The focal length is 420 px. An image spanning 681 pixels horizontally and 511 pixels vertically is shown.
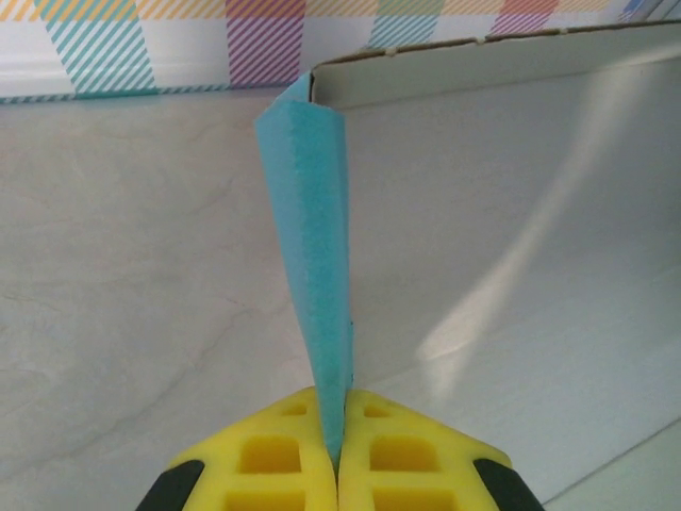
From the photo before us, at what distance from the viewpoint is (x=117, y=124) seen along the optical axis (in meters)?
0.46

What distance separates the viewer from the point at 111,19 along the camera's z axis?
1.370 feet

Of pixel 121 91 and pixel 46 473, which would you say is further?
pixel 121 91

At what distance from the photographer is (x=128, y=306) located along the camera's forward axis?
1.231 feet

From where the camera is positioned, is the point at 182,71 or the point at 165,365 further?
the point at 182,71

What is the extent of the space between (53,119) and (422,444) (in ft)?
1.73

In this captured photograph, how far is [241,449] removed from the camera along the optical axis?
0.07 metres

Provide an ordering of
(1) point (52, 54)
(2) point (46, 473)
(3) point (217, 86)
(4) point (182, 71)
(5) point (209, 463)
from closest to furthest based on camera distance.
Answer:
(5) point (209, 463), (2) point (46, 473), (1) point (52, 54), (4) point (182, 71), (3) point (217, 86)

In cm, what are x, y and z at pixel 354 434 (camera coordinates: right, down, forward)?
(0.3, 3.0, 7.1)

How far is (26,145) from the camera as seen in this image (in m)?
0.43

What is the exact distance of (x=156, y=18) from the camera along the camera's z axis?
1.407 ft

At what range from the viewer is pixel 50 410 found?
32.9cm

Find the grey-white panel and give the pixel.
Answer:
[511, 213]

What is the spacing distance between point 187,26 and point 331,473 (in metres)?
0.50

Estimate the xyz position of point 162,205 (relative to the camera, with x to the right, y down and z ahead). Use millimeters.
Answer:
(-175, -52, 424)

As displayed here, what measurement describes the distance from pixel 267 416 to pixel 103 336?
0.34m

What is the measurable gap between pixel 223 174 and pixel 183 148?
0.06 m

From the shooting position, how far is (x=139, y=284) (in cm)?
38.5
